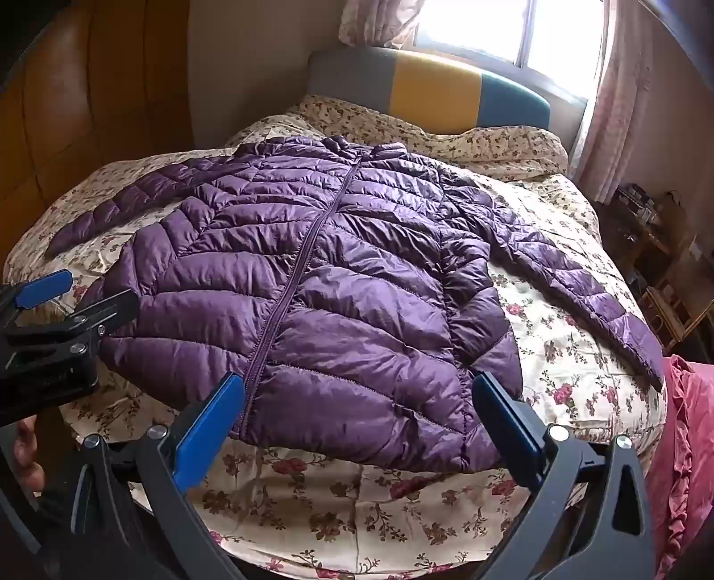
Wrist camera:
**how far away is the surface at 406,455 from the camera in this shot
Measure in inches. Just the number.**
5.6

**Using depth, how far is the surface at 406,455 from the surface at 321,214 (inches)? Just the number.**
9.4

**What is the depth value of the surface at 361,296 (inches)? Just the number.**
8.1

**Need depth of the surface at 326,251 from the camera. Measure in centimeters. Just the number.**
23.9

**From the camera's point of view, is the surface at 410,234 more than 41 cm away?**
no

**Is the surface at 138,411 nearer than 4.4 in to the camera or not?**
no

